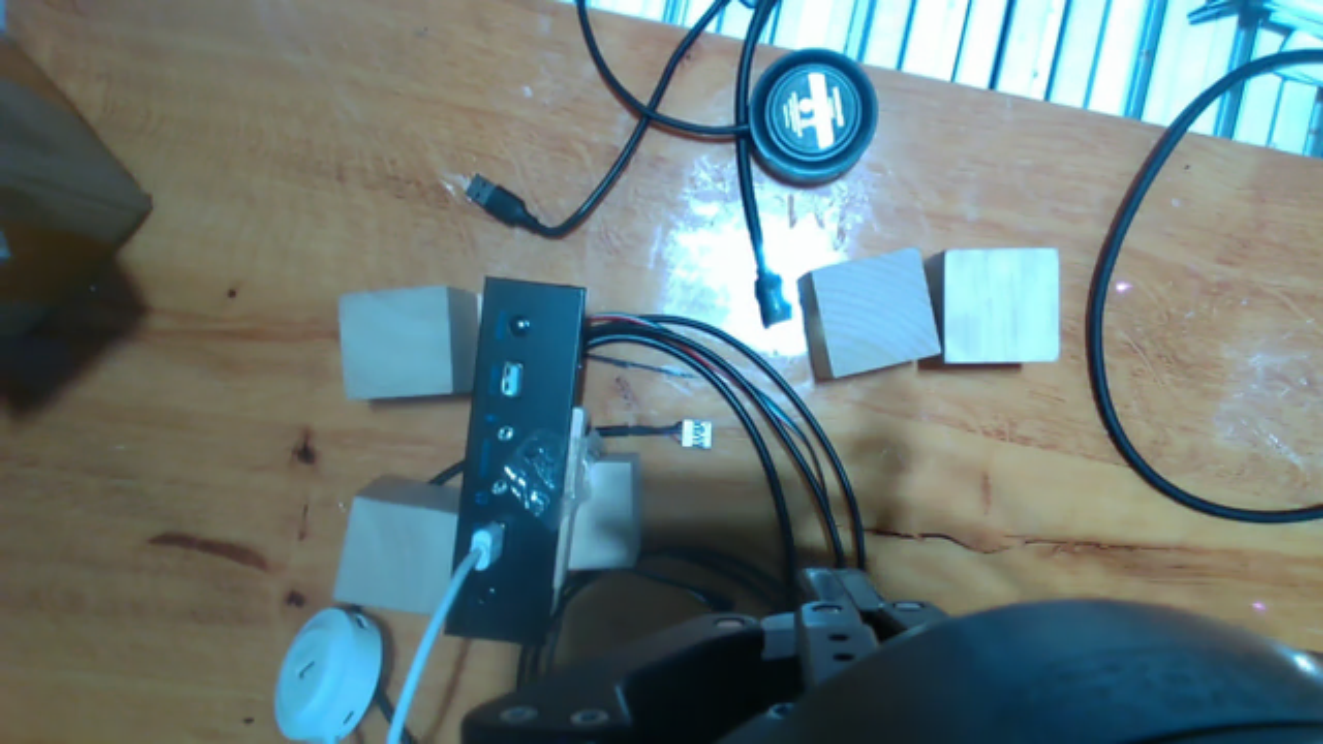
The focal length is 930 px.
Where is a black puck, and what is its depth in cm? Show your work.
Location: (815, 100)
Edge pixels: (814, 50), (814, 182)
Size in pixels = 182 − 50 = 132 px
Actual size ≈ 6.1 cm
Distance from the camera = focal length × actual size ÷ size in pixels = 930 × 6.1 ÷ 132 = 43.0 cm
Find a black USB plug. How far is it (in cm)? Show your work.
Location: (488, 195)
Edge pixels: (470, 185), (529, 220)
Size in pixels = √((529 − 470)² + (220 − 185)²) = 69 px
Actual size ≈ 3.4 cm
Distance from the camera = focal length × actual size ÷ size in pixels = 930 × 3.4 ÷ 69 = 45.8 cm
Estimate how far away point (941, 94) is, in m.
0.46
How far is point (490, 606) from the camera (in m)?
0.38
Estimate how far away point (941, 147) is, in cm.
45.6
